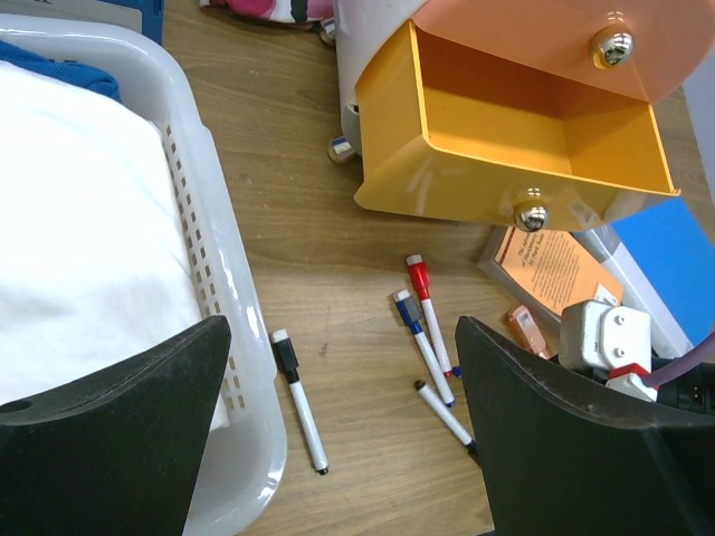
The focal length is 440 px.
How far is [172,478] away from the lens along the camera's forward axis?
4.21 inches

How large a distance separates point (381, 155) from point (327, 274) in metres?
0.141

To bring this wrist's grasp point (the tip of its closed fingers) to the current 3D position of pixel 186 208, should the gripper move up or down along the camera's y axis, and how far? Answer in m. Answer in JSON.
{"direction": "up", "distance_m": 0.055}

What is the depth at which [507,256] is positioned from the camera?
432 mm

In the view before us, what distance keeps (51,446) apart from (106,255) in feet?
0.515

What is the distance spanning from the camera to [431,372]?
385mm

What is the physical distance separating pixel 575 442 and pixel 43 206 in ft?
0.715

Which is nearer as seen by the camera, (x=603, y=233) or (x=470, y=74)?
(x=470, y=74)

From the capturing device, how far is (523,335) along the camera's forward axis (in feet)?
1.428

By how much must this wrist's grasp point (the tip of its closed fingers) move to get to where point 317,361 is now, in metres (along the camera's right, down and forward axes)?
(-0.027, 0.051, 0.198)

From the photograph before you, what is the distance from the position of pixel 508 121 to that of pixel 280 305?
240 mm

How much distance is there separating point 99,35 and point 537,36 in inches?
9.24

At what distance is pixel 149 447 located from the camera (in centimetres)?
9.5

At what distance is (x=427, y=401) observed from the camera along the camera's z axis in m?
0.382

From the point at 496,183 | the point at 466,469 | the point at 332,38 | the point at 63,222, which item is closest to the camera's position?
the point at 63,222

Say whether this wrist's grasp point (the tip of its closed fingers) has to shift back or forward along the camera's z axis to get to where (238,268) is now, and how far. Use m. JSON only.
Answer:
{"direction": "forward", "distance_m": 0.082}

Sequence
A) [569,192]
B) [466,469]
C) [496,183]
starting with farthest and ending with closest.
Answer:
[466,469] → [569,192] → [496,183]

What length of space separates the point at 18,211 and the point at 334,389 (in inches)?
9.38

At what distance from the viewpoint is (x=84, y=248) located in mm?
195

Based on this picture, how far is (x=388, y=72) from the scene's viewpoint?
0.249m

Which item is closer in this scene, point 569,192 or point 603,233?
point 569,192

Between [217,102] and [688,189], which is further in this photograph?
[688,189]

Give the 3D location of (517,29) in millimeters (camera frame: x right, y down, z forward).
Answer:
(86, -133, 235)

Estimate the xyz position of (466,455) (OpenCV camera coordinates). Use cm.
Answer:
(9.4, 16.2, 38.7)

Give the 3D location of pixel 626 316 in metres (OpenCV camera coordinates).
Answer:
(0.160, 0.026, 0.262)

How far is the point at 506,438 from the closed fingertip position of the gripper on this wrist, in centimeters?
6.6

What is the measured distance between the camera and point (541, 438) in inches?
3.24
